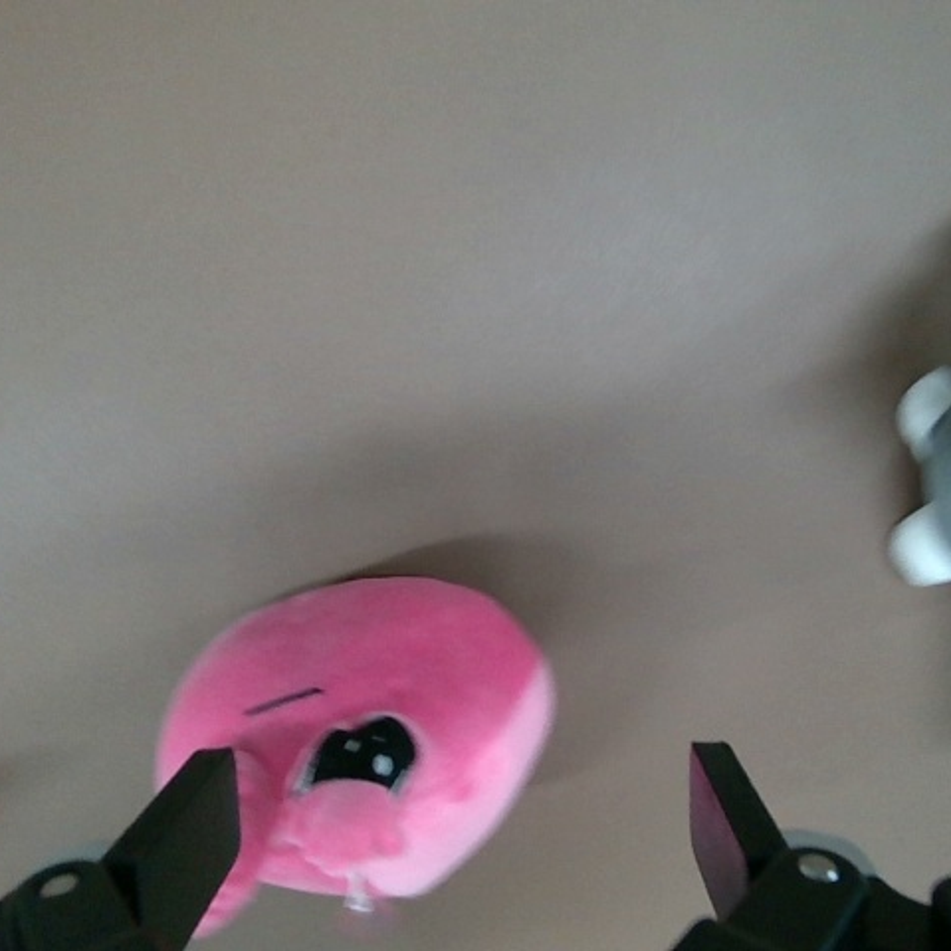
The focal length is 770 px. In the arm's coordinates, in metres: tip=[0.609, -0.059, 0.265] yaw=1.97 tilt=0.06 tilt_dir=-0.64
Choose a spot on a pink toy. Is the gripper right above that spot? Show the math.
Pink toy: at (381, 708)
Going straight down, the gripper lands at: (514, 517)
Error right in the picture ≈ -0.046 m
Error up in the picture ≈ -0.048 m
Picture right, in the arm's axes = (cos(yaw), sin(yaw)) = (cos(1.97), sin(1.97)) = (-0.389, 0.921)
Picture up, in the arm's axes = (-sin(yaw), cos(yaw)) = (-0.921, -0.389)
Move = error right × picture right + error up × picture up = -0.046 × (-0.389, 0.921) + (-0.048) × (-0.921, -0.389) = (0.062, -0.024) m
New position = tip + move = (0.609, -0.059) + (0.062, -0.024) = (0.671, -0.083) m
Length of the move = √(0.062² + (-0.024)²) = 0.066 m
Lined up (within 0.02 m)? 0.066 ≥ 0.02, so no
